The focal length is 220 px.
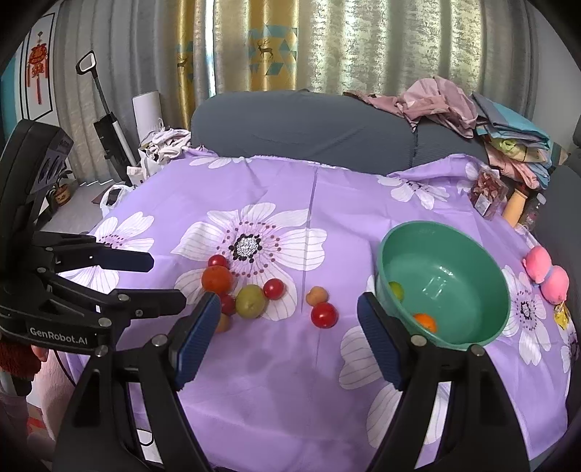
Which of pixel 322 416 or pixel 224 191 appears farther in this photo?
pixel 224 191

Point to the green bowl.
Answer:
[468, 341]

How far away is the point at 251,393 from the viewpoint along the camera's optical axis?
0.574ft

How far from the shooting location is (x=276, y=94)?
0.629 meters

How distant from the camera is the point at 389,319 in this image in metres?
0.086

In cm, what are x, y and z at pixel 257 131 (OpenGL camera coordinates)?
(-10.7, 33.8, -64.6)

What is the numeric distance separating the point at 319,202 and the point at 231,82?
2.960 feet

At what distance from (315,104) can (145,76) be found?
111.7 centimetres

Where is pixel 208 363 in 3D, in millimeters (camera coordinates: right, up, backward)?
(-89, -136, -201)

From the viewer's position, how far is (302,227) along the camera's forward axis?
35.2 cm

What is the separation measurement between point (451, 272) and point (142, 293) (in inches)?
15.37

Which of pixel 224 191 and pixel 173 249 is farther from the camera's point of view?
pixel 224 191

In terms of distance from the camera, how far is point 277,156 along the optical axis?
66.3cm

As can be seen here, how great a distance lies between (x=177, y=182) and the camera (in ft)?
1.692

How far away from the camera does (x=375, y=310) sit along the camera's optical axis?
0.094 meters

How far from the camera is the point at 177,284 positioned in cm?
27.0

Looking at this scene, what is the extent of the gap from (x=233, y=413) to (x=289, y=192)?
0.415 meters

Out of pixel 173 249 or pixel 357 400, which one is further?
pixel 173 249
